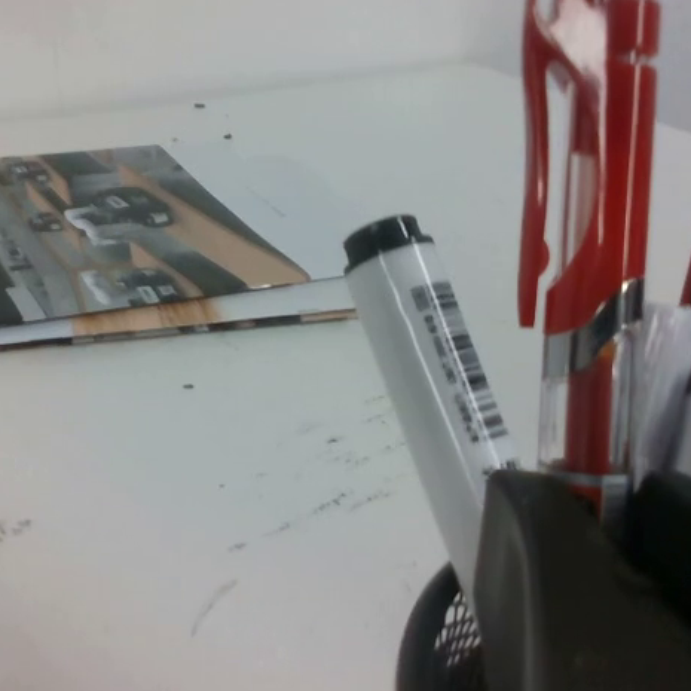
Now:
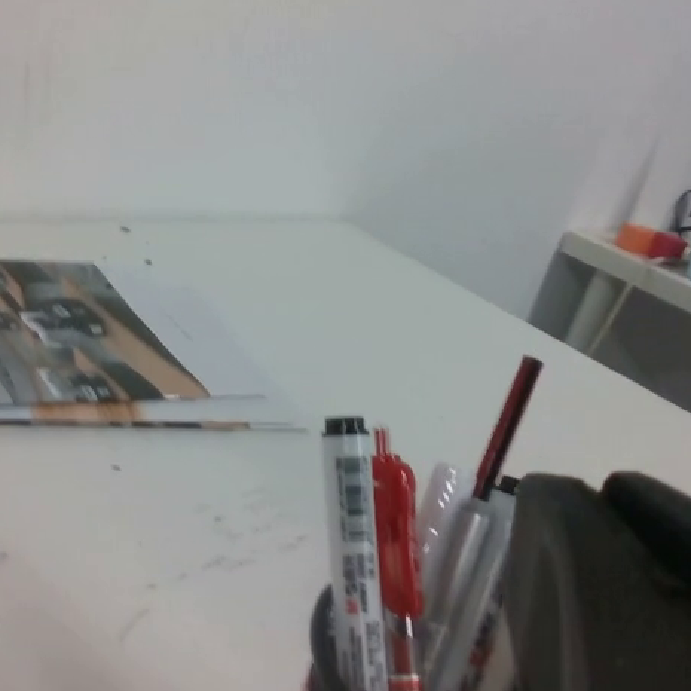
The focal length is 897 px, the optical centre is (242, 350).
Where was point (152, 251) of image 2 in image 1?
[232, 125]
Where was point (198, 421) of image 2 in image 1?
[297, 313]
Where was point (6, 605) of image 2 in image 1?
[23, 602]
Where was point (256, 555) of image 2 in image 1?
[393, 486]
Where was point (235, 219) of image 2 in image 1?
[329, 77]
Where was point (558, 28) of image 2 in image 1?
out of view
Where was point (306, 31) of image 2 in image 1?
out of view
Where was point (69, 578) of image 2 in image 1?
[117, 550]
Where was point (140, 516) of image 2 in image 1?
[221, 448]
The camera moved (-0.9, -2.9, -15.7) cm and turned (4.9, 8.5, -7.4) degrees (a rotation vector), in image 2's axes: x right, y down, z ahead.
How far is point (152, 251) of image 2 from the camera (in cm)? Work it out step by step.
In image 1: (232, 125)
Lens distortion: small
Corrected for the turn = (232, 125) rotated by (-4.9, -8.5, 7.4) degrees = (124, 195)
Parallax in y = 195 - 251 = -56 px
Pixels from centre = 195 - 350 = -155 px
Depth = (focal length · move down - pixels from centre · move ahead) / parallax = (897 · (-2.9) - (-155) · (-15.7)) / (-56) = (-2601.3 - 2433.5) / (-56) = -5034.8 / (-56) = 89.9 cm
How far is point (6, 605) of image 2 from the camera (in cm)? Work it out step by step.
In image 1: (23, 602)
Lens distortion: small
Corrected for the turn = (23, 602) rotated by (-4.9, -8.5, 7.4) degrees = (-172, 661)
Parallax in x = -172 - 6 = -178 px
Pixels from centre = -172 - 242 = -414 px
Depth = (focal length · move right - pixels from centre · move ahead) / parallax = (897 · (-0.9) - (-414) · (-15.7)) / (-178) = (-807.3 - 6499.8) / (-178) = -7307.1 / (-178) = 41.1 cm
